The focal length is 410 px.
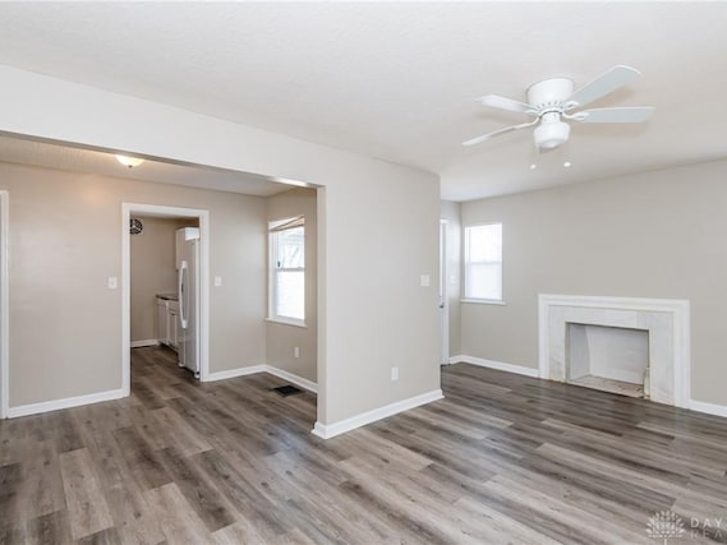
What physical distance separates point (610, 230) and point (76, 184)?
226 inches

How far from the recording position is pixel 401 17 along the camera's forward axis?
5.38ft

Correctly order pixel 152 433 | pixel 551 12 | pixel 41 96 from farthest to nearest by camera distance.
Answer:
pixel 152 433 > pixel 41 96 > pixel 551 12

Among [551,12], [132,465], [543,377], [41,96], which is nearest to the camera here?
[551,12]

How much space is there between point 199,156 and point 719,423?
483 centimetres

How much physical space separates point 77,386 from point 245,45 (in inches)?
158

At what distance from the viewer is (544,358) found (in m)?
5.05

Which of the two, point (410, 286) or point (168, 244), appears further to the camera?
point (168, 244)

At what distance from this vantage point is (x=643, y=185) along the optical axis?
417 cm

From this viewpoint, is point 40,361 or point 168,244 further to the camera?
point 168,244

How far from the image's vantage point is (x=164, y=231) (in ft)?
25.2

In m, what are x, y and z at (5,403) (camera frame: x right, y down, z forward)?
(-3.30, 1.22, 3.89)

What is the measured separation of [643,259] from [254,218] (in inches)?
184

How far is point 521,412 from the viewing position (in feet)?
12.7

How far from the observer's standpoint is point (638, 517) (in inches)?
86.8

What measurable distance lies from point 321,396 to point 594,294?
335 centimetres

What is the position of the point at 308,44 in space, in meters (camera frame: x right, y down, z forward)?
(-0.25, -1.04, 1.85)

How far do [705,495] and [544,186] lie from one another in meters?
3.51

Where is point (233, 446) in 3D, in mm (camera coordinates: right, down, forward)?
(-1019, 1365, 3230)

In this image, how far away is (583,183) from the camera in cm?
466

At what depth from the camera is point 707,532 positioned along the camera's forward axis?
208cm

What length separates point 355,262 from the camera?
3621 millimetres

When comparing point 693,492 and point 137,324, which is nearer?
point 693,492
